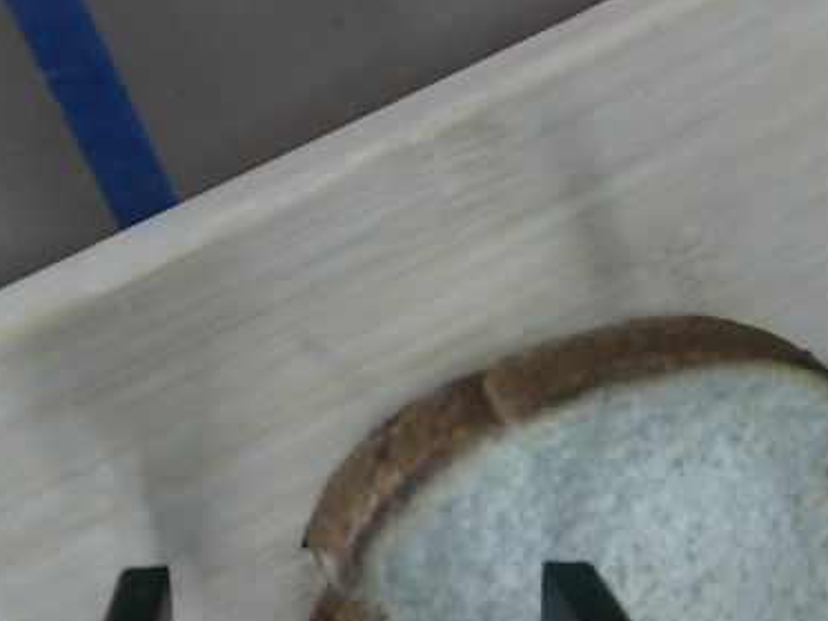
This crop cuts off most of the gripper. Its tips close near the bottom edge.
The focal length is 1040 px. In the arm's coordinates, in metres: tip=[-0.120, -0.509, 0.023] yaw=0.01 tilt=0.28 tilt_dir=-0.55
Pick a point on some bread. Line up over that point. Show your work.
Bread: at (677, 455)
Spot straight below the gripper: (354, 617)
Error right in the image ≈ 0.052 m
Error up in the image ≈ 0.021 m
Image right, in the arm's axes = (cos(yaw), sin(yaw)) = (cos(0.01), sin(0.01)) = (1.000, 0.010)
Image up, in the arm's axes = (-sin(yaw), cos(yaw)) = (-0.010, 1.000)
Move = error right × image right + error up × image up = 0.052 × (1.000, 0.010) + 0.021 × (-0.010, 1.000) = (0.052, 0.022) m
Target = tip + move = (-0.120, -0.509) + (0.052, 0.022) = (-0.068, -0.487) m
Length of the move = √(0.052² + 0.022²) = 0.056 m
Lined up before moving (within 0.02 m)? 0.056 ≥ 0.02, so no
